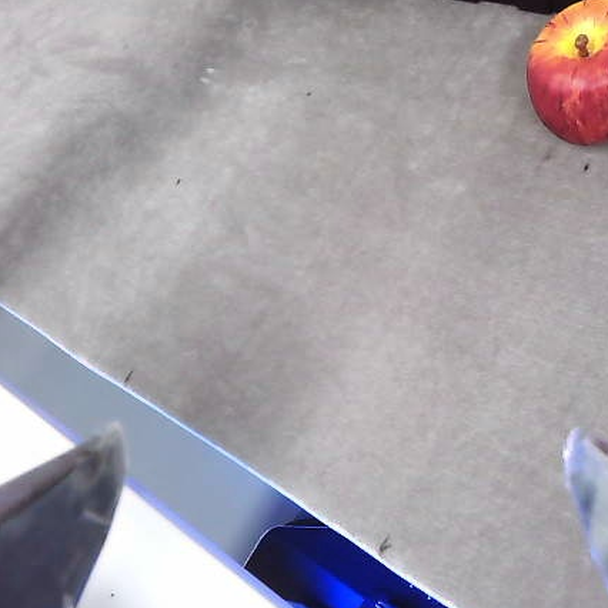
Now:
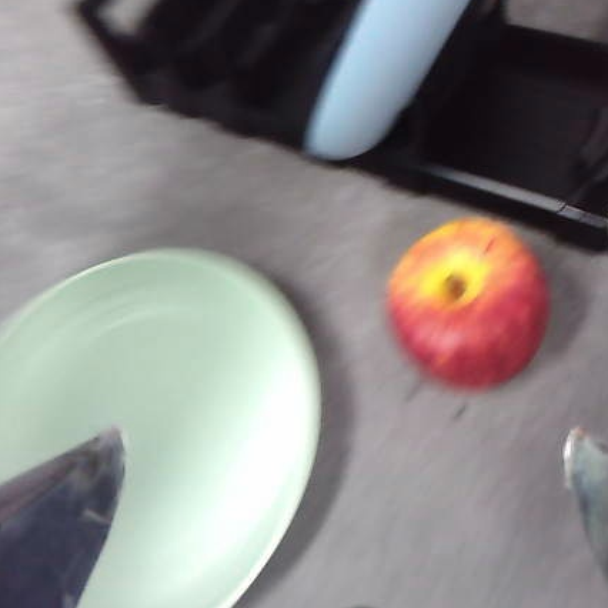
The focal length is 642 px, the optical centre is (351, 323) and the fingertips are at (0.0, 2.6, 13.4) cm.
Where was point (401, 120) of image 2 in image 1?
out of view
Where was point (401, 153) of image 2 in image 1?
out of view
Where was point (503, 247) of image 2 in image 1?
out of view
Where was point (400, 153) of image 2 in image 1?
out of view
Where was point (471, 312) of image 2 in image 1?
[596, 59]
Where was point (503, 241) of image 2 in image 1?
out of view
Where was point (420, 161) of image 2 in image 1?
out of view
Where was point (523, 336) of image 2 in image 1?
out of view
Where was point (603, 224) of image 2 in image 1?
out of view
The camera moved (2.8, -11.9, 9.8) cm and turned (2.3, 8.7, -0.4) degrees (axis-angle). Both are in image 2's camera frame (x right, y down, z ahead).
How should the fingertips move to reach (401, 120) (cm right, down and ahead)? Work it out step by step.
Same point in image 1: out of view, so can't triangulate
Depth by eye: about 34.8 cm
Right of the camera = (x - centre x) * depth / focal length = (401 - 351) * 34.8 / 642 = 2.7 cm
Down from the camera = (y - centre y) * depth / focal length = (120 - 323) * 34.8 / 642 = -11.0 cm
Offset = (right, down, depth) - fingertips = (2.7, -11.0, 34.8) - (0.0, 2.6, 13.4) = (2.7, -13.6, 21.4) cm
Would closing now pinch that exact spot? no
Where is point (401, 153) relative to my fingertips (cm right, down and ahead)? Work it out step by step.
Same point in image 1: out of view, so can't triangulate
Depth by eye: about 34.9 cm
Right of the camera = (x - centre x) * depth / focal length = (401 - 351) * 34.9 / 642 = 2.7 cm
Down from the camera = (y - centre y) * depth / focal length = (153 - 323) * 34.9 / 642 = -9.2 cm
Offset = (right, down, depth) - fingertips = (2.7, -9.2, 34.9) - (0.0, 2.6, 13.4) = (2.7, -11.8, 21.5) cm
Would closing now pinch that exact spot? no
